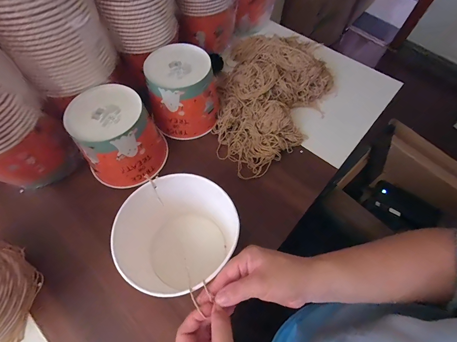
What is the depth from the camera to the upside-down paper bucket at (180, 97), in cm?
53.6
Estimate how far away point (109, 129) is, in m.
0.421
